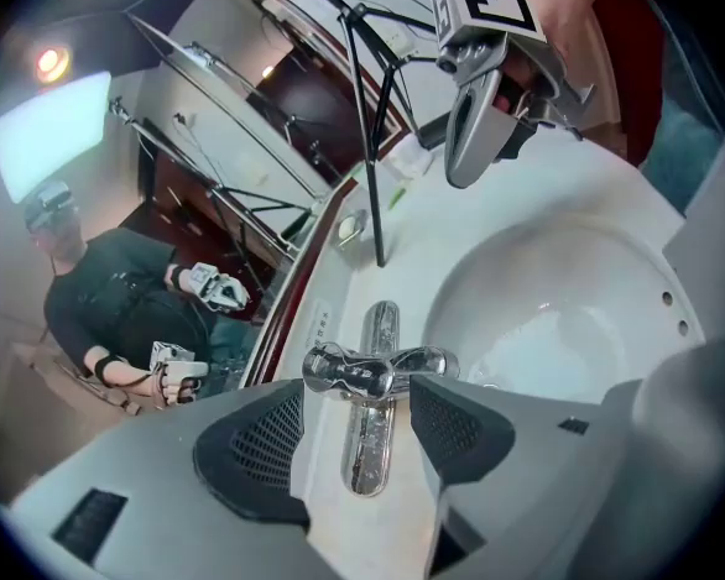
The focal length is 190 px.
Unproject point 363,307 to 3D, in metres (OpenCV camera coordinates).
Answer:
(0.001, 0.032, 0.345)

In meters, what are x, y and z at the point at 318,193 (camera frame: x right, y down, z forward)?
(-0.187, -0.415, 0.732)

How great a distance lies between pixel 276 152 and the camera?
621mm

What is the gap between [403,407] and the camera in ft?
0.651

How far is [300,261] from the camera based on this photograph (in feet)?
1.032

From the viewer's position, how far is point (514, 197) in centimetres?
25.6

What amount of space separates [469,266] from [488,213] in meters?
0.119

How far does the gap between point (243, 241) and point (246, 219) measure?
201mm

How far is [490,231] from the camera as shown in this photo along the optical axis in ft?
0.842

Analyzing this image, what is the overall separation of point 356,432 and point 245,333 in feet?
2.227

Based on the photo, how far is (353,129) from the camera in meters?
0.572

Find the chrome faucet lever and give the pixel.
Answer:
[358, 371]

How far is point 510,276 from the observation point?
21.1cm

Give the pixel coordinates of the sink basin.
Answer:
(583, 294)

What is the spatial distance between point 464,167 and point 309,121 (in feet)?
2.435

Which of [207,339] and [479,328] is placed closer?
[479,328]

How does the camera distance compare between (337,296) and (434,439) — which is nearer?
(434,439)

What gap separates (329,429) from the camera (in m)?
0.234

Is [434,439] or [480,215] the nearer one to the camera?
[434,439]
